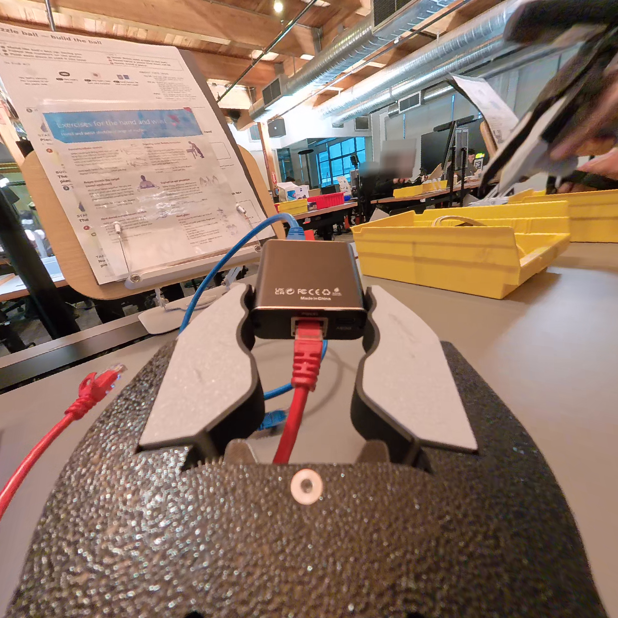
the small black switch located at (x=309, y=277) observed depth ... 12 centimeters.
which nearer the point at (x=232, y=277) vs the point at (x=276, y=102) ... The point at (x=232, y=277).
the point at (x=584, y=273) depth estimate ... 40 centimeters.
distance camera to the point at (x=28, y=547) ... 16 centimeters.
Euclidean distance the point at (x=584, y=273) to the small black switch located at (x=309, y=277) ... 51 centimeters.
spatial distance the point at (x=318, y=289) to the point at (x=276, y=102) ... 617 centimeters.
the point at (x=141, y=244) depth ... 39 centimeters.
